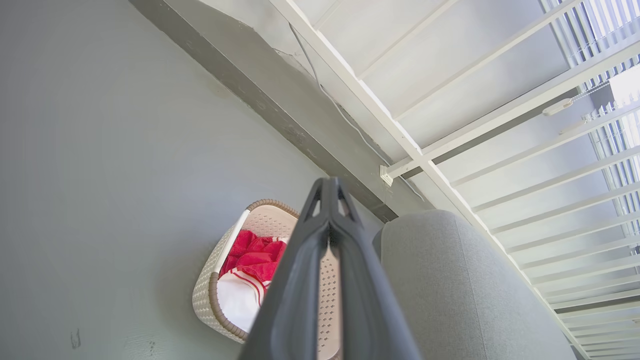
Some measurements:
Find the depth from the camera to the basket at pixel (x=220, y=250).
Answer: 37.4 cm
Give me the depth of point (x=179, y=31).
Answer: 64.0 cm
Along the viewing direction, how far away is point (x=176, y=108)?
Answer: 57.5 cm
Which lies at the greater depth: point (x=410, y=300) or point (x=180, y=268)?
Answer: point (x=410, y=300)
